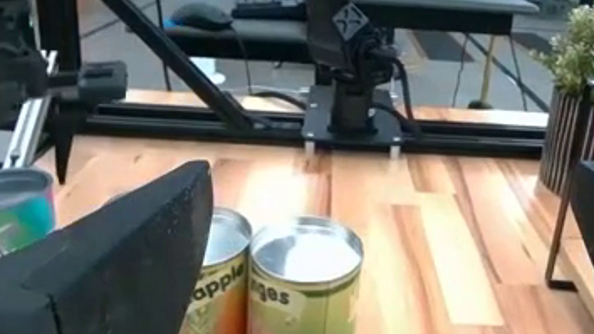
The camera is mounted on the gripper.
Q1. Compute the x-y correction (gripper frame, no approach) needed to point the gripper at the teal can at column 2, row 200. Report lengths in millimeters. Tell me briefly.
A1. Move the gripper 258mm left and 154mm down.

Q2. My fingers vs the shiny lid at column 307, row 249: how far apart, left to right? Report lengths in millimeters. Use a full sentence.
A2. Laterally, the shiny lid at column 307, row 249 lies away from the gripper tips by 37mm left.

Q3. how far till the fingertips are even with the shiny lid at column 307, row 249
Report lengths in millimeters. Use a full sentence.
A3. In the gripper's forward direction, the gap from the tips to the shiny lid at column 307, row 249 measures 172mm.

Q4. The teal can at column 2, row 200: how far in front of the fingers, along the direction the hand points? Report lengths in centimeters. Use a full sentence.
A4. The gripper's remaining advance to be level with the teal can at column 2, row 200 is 23.3cm.

